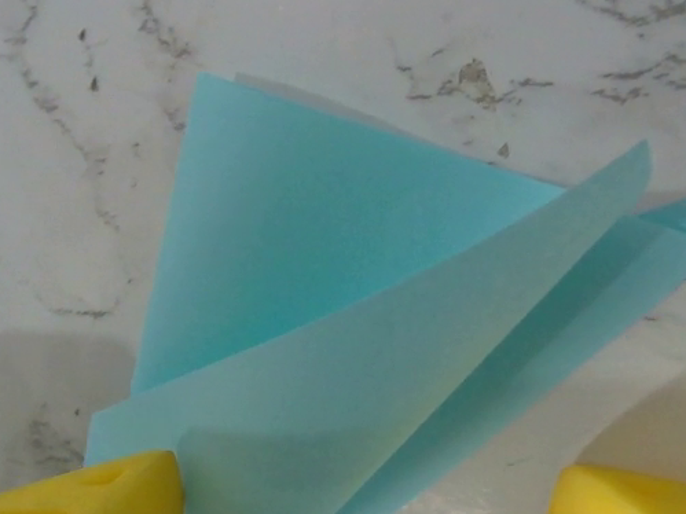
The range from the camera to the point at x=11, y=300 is 134 mm.
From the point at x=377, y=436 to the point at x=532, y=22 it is 68 mm.
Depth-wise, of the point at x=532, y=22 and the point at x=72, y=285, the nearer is the point at x=532, y=22.
